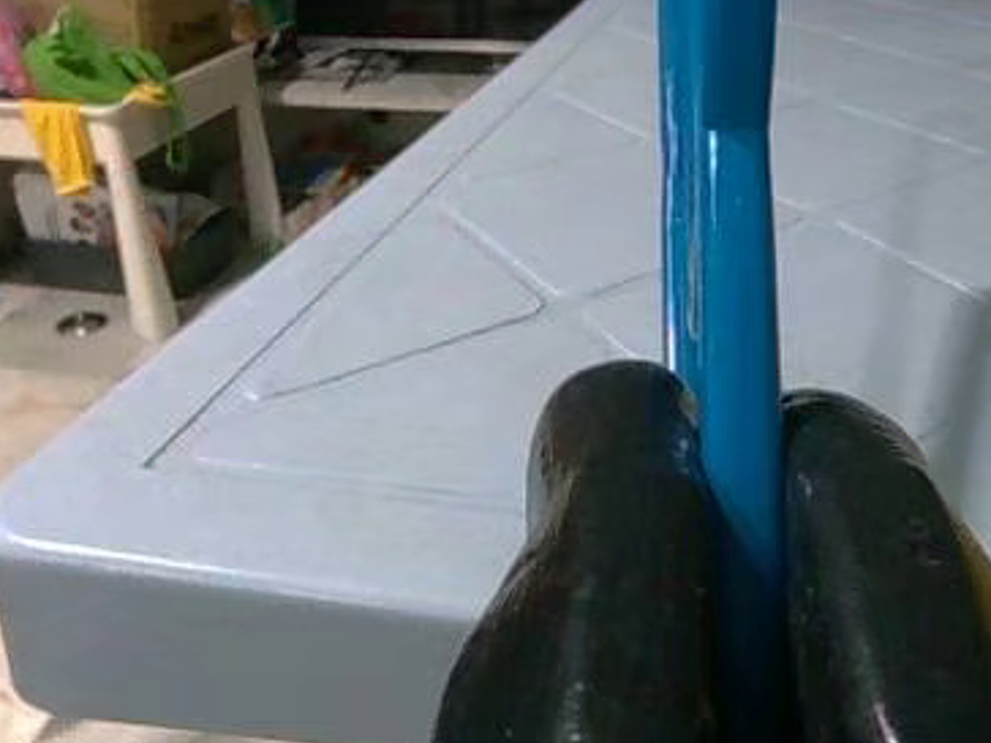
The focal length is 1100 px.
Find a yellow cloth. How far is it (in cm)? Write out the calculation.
Location: (55, 123)
Opposite edges: (47, 102), (84, 189)
Apparent size = sqrt((84 - 47)**2 + (189 - 102)**2) = 95 px
True size ~ 14.1 cm
Depth = focal length * true size / apparent size = 1100 * 14.1 / 95 = 163.3 cm
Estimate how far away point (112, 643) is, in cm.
20.9
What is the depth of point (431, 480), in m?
0.234
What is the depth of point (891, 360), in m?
0.293
